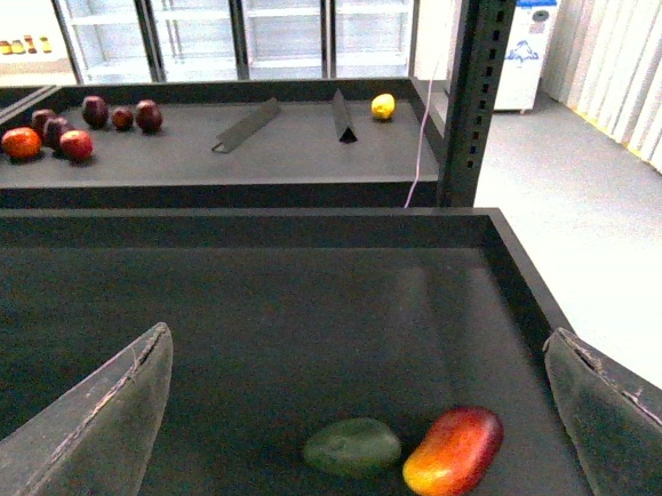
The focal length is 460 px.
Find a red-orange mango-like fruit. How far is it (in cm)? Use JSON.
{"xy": [454, 453], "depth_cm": 44.2}
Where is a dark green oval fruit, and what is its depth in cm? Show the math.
Location: (352, 448)
Endpoints: (303, 448), (401, 448)
Size in pixels = 401 - 303 = 98 px
Actual size: about 10.1 cm
Depth = focal length * actual size / size in pixels = 460 * 10.1 / 98 = 47.4 cm
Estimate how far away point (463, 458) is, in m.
0.44
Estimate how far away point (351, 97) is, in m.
1.52
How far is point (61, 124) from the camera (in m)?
1.20
